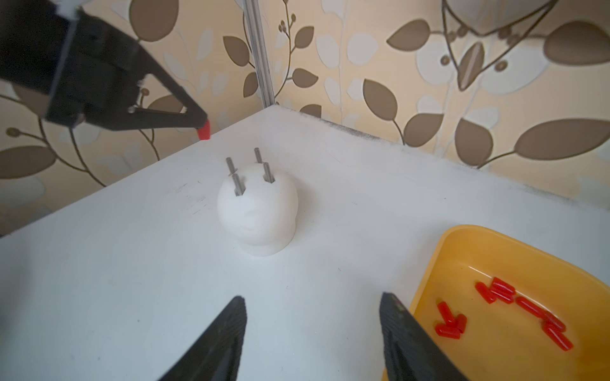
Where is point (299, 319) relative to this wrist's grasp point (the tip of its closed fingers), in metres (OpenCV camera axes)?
(-0.013, 0.104, 0.170)

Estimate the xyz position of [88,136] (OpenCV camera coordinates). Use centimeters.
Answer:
(-50.8, -10.6, 48.9)

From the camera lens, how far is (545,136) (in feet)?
1.252

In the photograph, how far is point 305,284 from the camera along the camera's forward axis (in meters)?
0.297

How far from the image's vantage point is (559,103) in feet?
1.155

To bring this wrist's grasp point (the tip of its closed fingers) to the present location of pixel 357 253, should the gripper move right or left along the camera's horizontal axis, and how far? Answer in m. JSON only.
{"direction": "right", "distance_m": 0.072}

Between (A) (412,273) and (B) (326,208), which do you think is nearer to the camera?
(A) (412,273)

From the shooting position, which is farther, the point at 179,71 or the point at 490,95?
the point at 179,71

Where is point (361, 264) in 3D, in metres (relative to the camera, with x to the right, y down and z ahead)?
(0.075, 0.106, 0.313)

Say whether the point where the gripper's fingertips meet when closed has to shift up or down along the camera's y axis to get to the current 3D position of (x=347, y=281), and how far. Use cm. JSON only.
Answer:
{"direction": "down", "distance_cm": 7.2}

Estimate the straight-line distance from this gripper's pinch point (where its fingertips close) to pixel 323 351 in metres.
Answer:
0.191

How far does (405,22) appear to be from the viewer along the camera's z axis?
1.341ft

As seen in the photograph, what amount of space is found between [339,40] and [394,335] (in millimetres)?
576

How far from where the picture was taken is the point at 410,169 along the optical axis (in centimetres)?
46.1

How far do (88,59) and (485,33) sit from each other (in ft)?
1.691

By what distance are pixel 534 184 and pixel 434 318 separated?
14.61 inches

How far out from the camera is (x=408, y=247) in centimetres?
32.7

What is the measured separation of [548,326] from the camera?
235 mm

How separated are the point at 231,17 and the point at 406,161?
2.021 ft

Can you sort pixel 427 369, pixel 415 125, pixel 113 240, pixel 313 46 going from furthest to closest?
pixel 313 46 > pixel 415 125 > pixel 113 240 > pixel 427 369

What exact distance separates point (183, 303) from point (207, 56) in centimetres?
60.1

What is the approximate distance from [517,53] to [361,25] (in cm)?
28.3

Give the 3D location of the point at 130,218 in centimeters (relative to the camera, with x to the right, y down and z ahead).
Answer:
(-34.4, 5.8, 40.8)

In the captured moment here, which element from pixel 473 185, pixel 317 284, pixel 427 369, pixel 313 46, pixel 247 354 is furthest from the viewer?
pixel 313 46

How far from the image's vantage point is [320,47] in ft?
1.813

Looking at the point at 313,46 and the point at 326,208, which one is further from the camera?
the point at 313,46

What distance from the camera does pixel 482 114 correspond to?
16.37 inches
